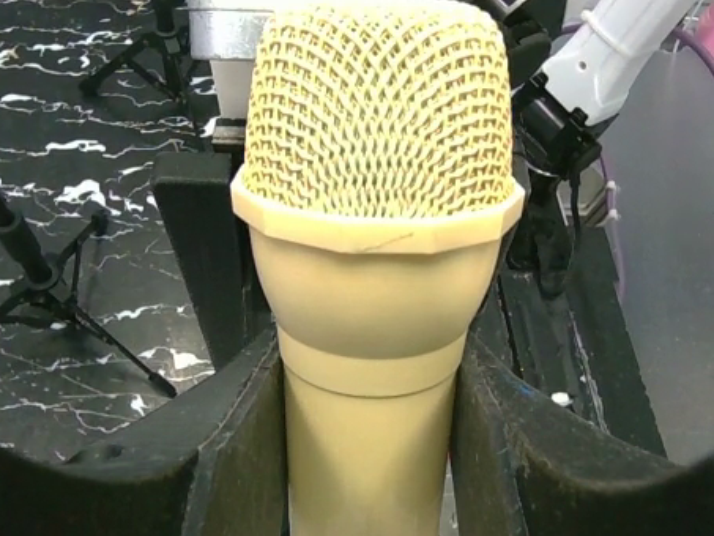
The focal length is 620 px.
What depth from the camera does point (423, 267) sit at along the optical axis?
3.60 inches

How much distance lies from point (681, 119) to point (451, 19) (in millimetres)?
774

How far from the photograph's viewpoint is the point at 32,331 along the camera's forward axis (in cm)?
50.2

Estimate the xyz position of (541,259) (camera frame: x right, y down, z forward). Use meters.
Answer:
(0.182, -0.009, 0.602)

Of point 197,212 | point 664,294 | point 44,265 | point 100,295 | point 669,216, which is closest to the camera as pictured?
point 197,212

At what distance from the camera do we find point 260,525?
104 mm

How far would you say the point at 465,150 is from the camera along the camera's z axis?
91 mm

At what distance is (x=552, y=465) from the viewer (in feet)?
0.214

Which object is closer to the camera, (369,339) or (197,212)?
(369,339)

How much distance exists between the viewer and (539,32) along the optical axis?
10.77 inches

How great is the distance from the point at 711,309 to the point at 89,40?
2.305 ft

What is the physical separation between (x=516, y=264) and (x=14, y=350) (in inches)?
17.60

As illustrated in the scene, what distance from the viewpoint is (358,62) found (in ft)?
0.286

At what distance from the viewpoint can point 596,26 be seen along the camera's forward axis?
18.12 inches

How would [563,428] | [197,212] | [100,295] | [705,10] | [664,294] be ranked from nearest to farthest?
1. [563,428]
2. [197,212]
3. [100,295]
4. [664,294]
5. [705,10]

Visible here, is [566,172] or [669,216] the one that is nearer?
[566,172]

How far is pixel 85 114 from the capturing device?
0.606 metres

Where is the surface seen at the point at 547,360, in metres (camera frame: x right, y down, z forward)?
(0.176, 0.085, 0.563)

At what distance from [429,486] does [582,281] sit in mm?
525

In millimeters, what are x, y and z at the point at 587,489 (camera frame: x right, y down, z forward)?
(18, 18, 49)

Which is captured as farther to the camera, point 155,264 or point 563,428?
point 155,264

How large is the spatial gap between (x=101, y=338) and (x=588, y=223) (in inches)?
18.85

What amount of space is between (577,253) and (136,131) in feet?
1.494
